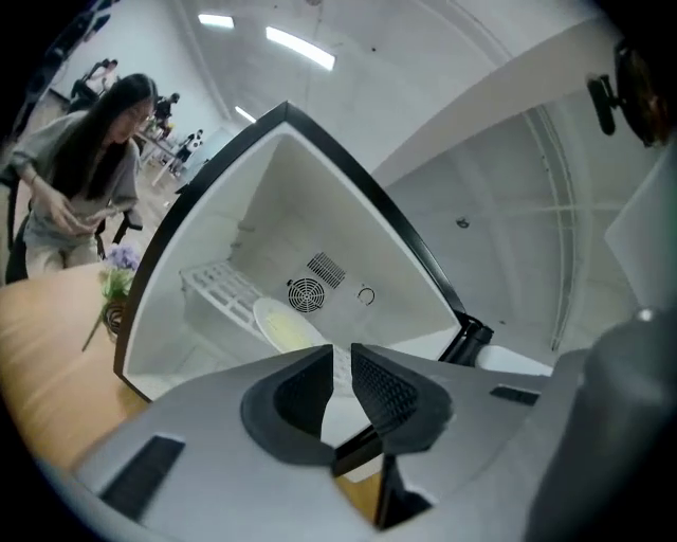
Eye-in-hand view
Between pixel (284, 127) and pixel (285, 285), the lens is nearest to pixel (284, 127).
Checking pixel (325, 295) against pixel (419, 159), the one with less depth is pixel (325, 295).
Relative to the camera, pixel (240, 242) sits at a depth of 27.4 centimetres.
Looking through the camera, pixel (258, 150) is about 11.9 centimetres away.
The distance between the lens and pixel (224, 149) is 10.6 centimetres.
